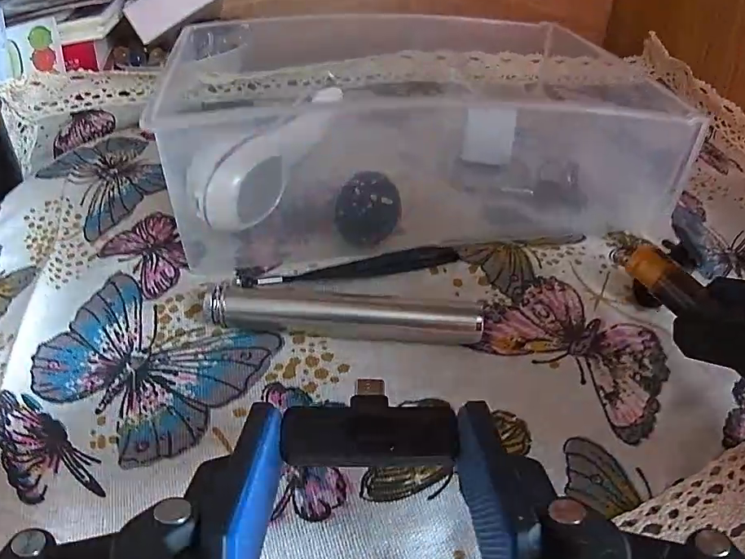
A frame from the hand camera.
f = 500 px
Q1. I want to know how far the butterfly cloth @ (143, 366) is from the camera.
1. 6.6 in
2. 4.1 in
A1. 1

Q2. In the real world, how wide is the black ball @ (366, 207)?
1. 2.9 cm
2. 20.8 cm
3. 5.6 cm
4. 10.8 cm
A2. 1

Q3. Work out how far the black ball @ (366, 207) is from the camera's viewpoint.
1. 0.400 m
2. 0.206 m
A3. 2

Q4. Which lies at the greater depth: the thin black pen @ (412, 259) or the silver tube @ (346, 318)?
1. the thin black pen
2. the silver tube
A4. 1

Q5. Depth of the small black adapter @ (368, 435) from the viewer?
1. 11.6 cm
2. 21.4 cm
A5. 1

